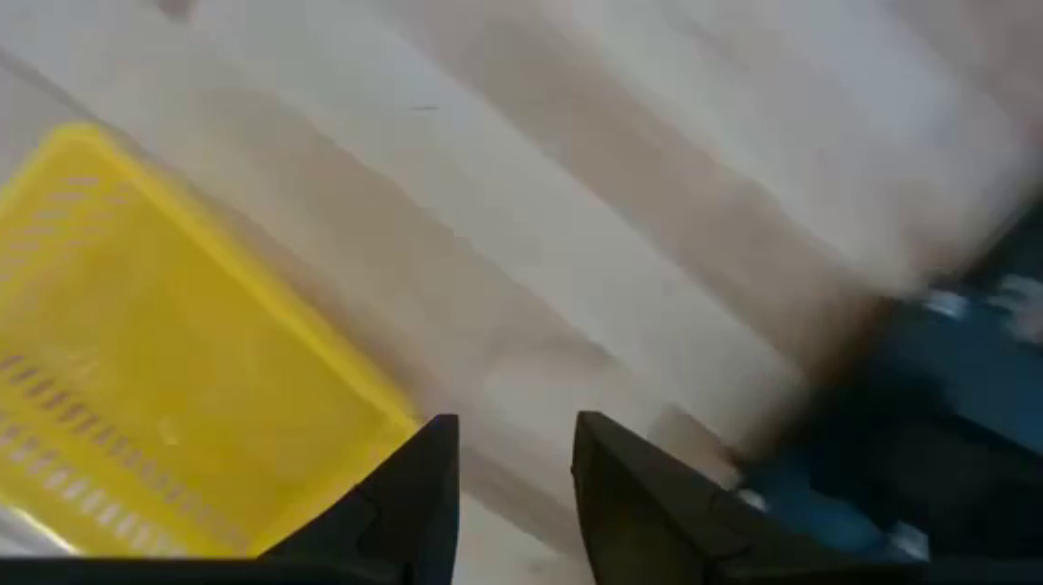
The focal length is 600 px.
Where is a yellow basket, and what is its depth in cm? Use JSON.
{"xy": [106, 367], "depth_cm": 23.6}
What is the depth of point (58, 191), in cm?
20.4
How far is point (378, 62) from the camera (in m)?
0.214
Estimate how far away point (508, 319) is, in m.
0.251
